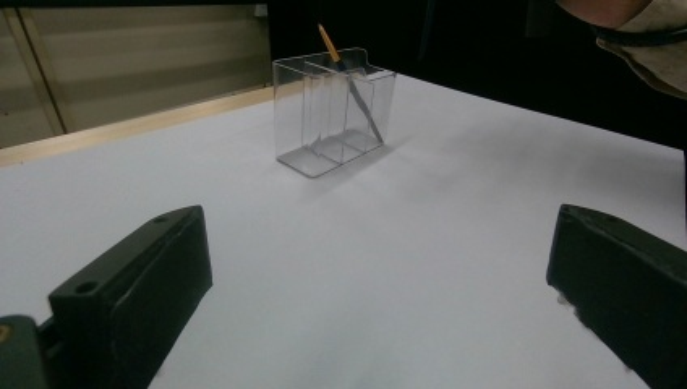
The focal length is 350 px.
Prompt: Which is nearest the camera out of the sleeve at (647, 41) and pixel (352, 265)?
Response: pixel (352, 265)

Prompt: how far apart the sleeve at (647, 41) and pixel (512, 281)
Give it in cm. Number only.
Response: 27.4

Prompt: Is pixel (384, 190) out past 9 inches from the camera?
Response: yes

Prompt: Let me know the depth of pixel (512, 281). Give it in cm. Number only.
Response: 25.3

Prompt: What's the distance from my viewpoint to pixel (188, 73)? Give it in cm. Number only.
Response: 158.4

